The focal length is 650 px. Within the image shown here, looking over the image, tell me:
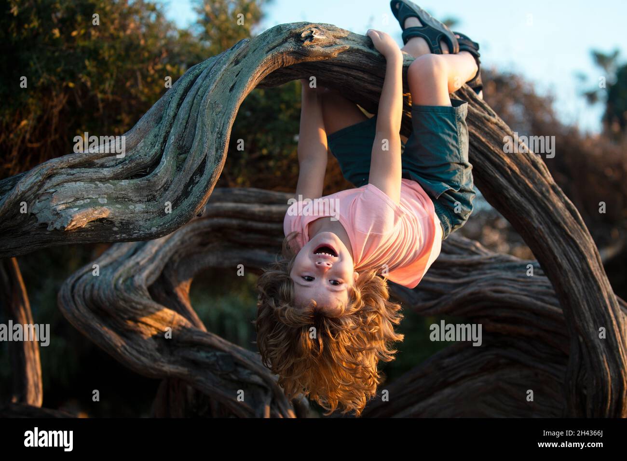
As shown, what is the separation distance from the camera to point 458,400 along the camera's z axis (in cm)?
502

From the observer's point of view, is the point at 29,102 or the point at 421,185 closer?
the point at 421,185

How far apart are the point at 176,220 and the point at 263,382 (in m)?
2.17

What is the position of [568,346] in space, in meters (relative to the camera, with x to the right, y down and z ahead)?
(1.78, 0.81, 4.51)

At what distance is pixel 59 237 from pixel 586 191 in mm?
11185

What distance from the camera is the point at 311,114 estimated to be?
3.37 meters

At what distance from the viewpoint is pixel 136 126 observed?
268 cm

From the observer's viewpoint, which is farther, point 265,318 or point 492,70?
point 492,70

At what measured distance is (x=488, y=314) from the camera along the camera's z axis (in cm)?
474

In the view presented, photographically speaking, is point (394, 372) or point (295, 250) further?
point (394, 372)

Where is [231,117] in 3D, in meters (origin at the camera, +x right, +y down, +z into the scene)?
(-0.35, -0.48, 2.72)

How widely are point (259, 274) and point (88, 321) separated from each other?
145cm

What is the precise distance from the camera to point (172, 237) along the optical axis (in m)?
4.61

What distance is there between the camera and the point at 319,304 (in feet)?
9.54

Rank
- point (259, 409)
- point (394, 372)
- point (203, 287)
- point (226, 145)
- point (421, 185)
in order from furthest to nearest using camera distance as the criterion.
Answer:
point (394, 372) → point (203, 287) → point (259, 409) → point (421, 185) → point (226, 145)

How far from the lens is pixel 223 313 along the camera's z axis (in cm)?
989

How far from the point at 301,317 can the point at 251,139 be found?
289 cm

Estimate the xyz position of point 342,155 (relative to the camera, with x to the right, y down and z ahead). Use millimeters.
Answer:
(157, -407, 3482)

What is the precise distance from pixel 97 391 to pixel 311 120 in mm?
2722

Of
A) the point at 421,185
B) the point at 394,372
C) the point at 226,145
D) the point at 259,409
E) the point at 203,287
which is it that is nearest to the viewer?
the point at 226,145

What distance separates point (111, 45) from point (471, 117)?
2.65 metres

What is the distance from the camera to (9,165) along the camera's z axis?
464cm

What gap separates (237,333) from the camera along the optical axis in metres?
9.88
